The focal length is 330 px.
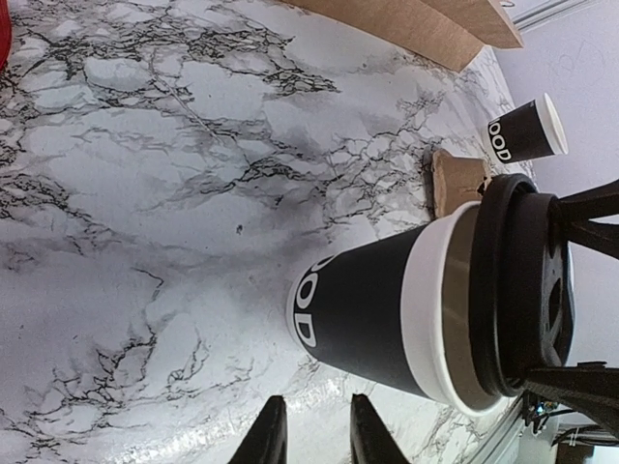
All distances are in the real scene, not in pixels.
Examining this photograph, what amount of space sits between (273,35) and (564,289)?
0.246 meters

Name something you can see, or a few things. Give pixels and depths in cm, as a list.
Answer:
- cup (368, 309): 12.1 cm
- lid (527, 290): 8.1 cm

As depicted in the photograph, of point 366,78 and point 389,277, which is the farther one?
point 366,78

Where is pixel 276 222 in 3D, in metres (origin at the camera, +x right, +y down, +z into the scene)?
(-0.023, -0.009, 0.190)

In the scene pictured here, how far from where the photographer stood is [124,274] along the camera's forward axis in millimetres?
136

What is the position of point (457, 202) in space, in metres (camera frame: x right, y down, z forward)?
(0.129, -0.033, 0.277)

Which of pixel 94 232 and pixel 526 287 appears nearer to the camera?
pixel 526 287

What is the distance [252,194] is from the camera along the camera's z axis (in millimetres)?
184

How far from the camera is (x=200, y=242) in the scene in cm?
16.1

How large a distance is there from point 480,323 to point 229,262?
12.6cm

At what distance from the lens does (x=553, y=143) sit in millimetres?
327

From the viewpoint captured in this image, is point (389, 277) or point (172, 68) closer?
point (389, 277)

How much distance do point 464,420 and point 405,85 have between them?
0.358m

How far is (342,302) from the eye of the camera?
136mm

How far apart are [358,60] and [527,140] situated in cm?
25.5

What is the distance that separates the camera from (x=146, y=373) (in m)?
0.133

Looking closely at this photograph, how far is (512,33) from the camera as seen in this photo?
27.9cm

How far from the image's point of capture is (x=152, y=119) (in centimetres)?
15.3
